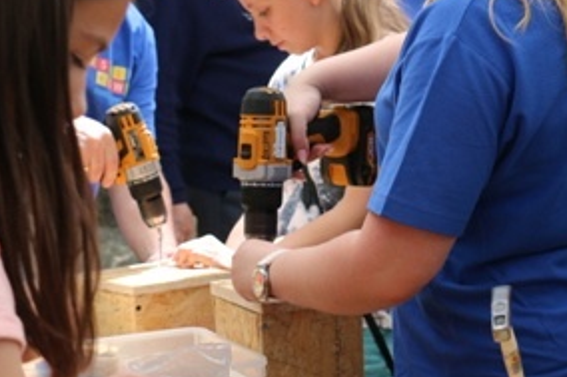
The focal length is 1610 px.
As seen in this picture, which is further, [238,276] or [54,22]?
[238,276]

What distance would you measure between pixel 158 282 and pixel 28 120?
1.86 m

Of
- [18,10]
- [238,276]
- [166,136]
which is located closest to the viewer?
[18,10]

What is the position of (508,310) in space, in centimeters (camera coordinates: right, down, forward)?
(37, 20, 261)

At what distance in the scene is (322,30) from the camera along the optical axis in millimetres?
4396

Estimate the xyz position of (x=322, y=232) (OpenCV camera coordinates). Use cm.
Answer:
(8, 9, 319)

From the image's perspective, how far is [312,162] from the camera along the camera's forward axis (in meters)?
3.54

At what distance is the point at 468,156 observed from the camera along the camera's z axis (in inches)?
102

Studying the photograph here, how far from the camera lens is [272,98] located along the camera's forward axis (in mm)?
3363

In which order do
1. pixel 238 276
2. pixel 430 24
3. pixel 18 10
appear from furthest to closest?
1. pixel 238 276
2. pixel 430 24
3. pixel 18 10

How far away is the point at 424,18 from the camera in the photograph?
2.66 m

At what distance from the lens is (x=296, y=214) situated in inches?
164

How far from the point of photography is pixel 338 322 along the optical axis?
3.28m

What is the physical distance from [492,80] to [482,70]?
0.08ft

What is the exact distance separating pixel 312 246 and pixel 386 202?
1.69ft

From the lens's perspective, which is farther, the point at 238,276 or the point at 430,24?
the point at 238,276

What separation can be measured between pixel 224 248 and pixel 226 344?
88 centimetres

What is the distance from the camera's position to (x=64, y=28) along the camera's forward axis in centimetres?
166

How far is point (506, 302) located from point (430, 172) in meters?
0.25

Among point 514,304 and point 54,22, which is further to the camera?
point 514,304

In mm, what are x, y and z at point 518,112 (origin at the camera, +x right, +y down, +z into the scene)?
(385, -124, 2622)

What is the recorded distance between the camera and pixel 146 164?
3.89 metres

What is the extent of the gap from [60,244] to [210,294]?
1.80 m
